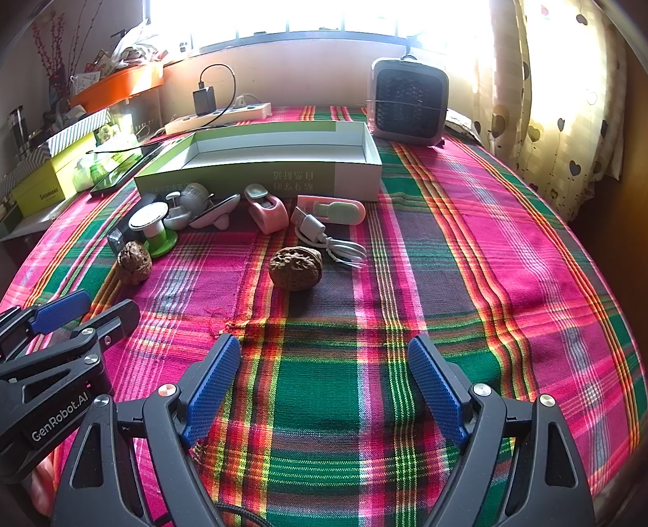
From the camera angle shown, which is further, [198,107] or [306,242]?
[198,107]

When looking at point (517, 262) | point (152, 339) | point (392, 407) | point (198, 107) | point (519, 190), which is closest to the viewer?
point (392, 407)

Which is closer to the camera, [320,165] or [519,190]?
[320,165]

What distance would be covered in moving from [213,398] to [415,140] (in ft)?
1.266

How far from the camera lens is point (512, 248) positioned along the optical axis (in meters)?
0.178

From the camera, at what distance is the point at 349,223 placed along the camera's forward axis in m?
0.173

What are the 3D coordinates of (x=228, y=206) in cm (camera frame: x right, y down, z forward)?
(-7.0, -4.2, 17.5)

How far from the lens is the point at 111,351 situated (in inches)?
4.27

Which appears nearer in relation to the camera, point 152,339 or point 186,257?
point 152,339

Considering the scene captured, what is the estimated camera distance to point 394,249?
173 millimetres

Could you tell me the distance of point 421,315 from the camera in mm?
134

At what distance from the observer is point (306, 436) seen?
0.089 metres

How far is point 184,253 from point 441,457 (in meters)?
0.202

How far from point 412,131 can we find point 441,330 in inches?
12.04

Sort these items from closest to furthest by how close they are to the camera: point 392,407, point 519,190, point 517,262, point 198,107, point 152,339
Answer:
1. point 392,407
2. point 152,339
3. point 517,262
4. point 519,190
5. point 198,107

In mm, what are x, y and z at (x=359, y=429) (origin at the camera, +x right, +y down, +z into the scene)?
(15, 70, 91)

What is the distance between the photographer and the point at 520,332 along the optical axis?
0.119m

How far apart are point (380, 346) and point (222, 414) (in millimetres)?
84

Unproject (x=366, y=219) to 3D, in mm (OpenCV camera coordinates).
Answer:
(33, -34, 197)

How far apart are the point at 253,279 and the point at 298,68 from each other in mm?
628

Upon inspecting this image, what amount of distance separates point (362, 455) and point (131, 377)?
4.91 inches

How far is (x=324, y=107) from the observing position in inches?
21.81

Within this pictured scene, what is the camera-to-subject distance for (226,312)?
0.135 metres
